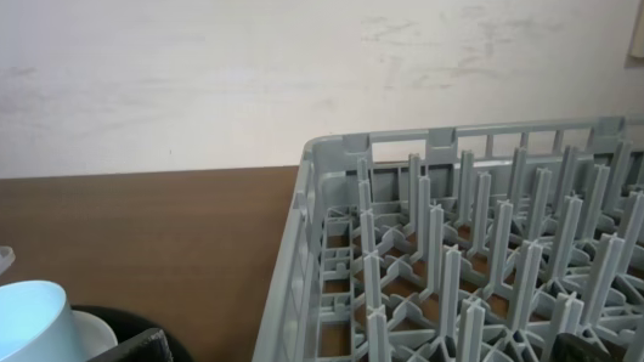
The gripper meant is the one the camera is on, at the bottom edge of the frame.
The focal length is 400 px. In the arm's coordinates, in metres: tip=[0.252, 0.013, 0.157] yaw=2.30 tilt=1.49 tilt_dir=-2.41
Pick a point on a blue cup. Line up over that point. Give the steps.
Blue cup: at (27, 346)
Spot straight below the gripper: below the image
Offset right in the image ≈ -0.185 m
Offset up in the image ≈ 0.081 m
Image right, in the arm's axes = (cos(yaw), sin(yaw)) = (cos(2.30), sin(2.30)) = (-0.666, 0.746)
Image up, in the arm's axes = (-sin(yaw), cos(yaw)) = (-0.746, -0.666)
Move = offset right × image right + offset up × image up = -0.185 × (-0.666, 0.746) + 0.081 × (-0.746, -0.666) = (0.063, -0.192) m
Goal = tip + move = (0.252, 0.013) + (0.063, -0.192) = (0.315, -0.179) m
Distance to move = √(0.063² + (-0.192)²) = 0.202 m
Lined up before the move (within 0.02 m)? 0.202 ≥ 0.02, so no
